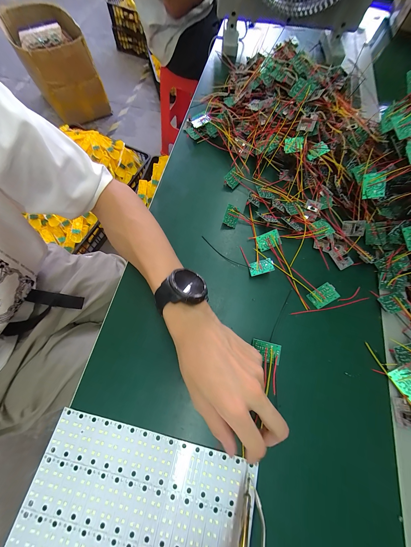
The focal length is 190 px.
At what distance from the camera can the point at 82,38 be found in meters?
1.207

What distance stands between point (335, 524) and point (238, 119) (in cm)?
64.1

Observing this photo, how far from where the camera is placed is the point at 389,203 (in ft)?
0.995

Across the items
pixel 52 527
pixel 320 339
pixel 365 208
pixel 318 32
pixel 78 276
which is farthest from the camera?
pixel 318 32

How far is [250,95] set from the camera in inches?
15.18

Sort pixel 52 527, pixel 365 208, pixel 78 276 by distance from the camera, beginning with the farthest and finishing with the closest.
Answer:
pixel 78 276 > pixel 365 208 > pixel 52 527

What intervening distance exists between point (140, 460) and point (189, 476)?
0.190ft

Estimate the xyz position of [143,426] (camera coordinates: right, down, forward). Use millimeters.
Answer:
(-75, 184, 232)

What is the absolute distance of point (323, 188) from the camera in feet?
1.117

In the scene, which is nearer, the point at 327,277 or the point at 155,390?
the point at 155,390

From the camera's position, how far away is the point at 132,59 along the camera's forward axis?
74.26 inches

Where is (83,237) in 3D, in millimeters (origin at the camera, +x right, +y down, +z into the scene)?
(-616, -185, 982)

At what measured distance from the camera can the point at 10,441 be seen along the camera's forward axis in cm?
80.3

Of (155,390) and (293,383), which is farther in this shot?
(293,383)

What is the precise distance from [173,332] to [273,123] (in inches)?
16.01

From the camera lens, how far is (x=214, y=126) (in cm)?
38.2

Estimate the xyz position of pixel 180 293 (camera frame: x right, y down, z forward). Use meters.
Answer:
(-0.027, 0.022, 0.207)

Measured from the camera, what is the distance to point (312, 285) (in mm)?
292

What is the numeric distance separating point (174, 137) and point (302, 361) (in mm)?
1462

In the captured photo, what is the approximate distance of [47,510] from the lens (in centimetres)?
20.2

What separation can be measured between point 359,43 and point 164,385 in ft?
3.695

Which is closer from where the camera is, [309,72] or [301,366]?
[301,366]

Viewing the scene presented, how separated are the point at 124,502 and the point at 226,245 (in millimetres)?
336
